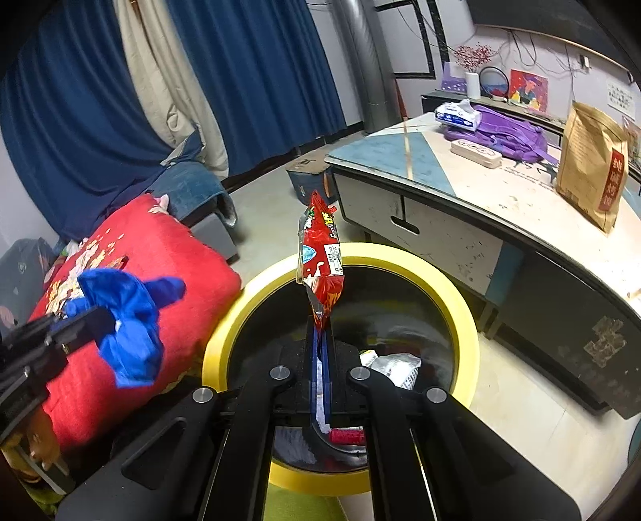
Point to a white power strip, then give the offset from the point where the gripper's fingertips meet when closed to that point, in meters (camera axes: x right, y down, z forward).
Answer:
(476, 152), offset (0.426, -0.336, 0.388)

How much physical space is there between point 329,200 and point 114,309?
1304 mm

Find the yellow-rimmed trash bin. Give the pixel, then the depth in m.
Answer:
[461,309], 0.200 m

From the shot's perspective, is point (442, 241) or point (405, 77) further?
point (405, 77)

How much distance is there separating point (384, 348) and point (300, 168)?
112.1 centimetres

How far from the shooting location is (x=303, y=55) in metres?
1.49

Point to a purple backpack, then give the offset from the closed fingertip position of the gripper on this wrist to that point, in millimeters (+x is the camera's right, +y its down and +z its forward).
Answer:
(509, 134), offset (604, -444, 392)

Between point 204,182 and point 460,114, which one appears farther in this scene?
point 204,182

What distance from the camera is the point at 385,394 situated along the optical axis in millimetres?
67

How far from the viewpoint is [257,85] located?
1.51m

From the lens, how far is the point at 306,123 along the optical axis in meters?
1.91

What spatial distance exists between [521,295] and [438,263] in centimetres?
26.4

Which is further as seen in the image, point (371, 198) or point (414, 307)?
point (371, 198)

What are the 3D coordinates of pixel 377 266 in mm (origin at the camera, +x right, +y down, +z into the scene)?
(71, 4, 287)

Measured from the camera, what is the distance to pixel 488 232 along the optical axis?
16.67 inches

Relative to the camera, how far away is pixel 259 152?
6.091ft

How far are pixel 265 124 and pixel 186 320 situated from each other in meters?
1.95

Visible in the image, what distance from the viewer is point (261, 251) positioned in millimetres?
1235

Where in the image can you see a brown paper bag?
(593, 168)

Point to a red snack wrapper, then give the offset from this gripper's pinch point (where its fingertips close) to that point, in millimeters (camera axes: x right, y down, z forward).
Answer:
(321, 253), offset (0, -42, 5)

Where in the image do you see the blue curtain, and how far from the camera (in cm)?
[248,72], 141.9 cm

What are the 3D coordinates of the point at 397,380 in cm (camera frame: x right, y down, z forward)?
(9.9, 14.7, 27.2)

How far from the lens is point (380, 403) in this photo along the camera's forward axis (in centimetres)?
6.3
